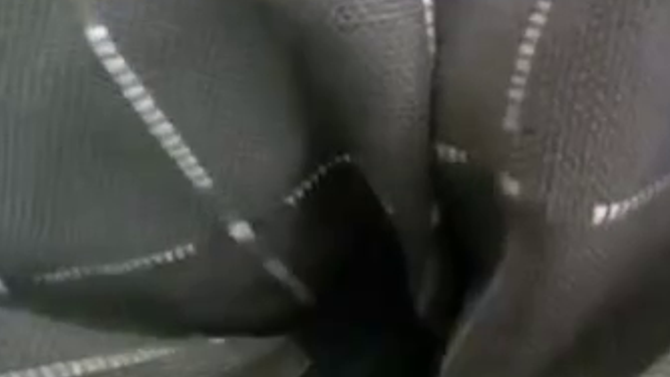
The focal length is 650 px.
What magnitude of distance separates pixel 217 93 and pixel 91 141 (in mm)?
14

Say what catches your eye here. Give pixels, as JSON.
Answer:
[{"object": "checked towel", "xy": [446, 111]}]

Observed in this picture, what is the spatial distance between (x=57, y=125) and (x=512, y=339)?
5.6 centimetres

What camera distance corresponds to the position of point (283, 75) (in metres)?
0.075

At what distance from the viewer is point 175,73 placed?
73 millimetres

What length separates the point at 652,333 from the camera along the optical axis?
0.238ft

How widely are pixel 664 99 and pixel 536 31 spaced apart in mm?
16

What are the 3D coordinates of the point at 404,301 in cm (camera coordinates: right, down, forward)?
(1.0, 1.5, 8.9)

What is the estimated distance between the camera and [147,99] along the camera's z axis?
0.073m

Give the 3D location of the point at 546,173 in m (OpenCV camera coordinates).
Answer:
(0.024, -0.002, 0.071)

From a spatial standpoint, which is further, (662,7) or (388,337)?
(388,337)

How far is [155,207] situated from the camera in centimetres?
7.8

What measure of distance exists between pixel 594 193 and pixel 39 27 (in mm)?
61

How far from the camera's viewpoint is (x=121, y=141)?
0.075m

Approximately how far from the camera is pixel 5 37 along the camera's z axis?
70 millimetres

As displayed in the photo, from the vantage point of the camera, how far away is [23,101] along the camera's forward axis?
0.237 feet
